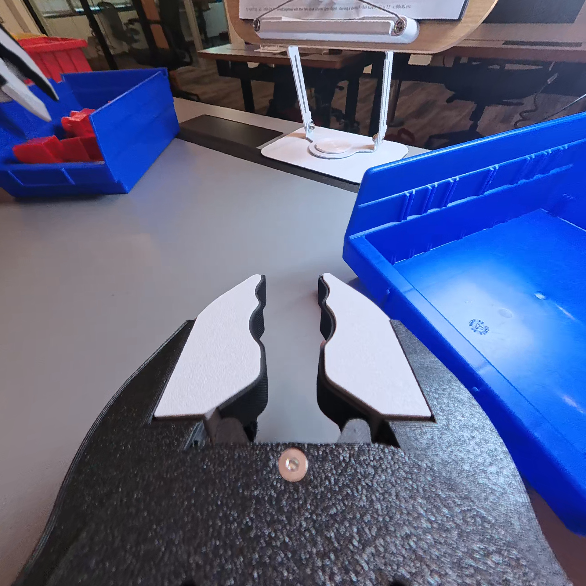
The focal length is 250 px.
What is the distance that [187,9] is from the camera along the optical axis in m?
4.105

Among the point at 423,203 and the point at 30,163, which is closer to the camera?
the point at 423,203

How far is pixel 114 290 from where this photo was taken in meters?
0.252

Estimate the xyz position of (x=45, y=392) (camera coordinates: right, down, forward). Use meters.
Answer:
(-0.190, 0.076, 0.189)

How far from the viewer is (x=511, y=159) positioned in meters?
0.225

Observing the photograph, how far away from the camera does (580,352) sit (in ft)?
0.617

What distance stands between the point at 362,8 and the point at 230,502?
1.392 feet

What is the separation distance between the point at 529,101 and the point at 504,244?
323.8 cm

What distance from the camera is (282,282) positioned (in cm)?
25.0

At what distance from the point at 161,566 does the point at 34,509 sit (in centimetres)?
19.0

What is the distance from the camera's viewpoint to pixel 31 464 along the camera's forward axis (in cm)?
15.9

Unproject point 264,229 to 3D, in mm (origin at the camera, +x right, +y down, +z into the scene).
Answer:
(-36, -79, 306)

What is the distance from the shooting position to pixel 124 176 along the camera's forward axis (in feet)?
1.194

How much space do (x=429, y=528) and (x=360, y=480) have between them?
0.040 ft

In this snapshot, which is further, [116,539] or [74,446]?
[74,446]

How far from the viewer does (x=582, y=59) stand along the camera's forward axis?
2.895 feet

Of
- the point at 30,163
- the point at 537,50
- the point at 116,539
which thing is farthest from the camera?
the point at 537,50

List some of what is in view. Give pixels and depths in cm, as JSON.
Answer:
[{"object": "empty blue bin", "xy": [494, 285], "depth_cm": 23.2}]
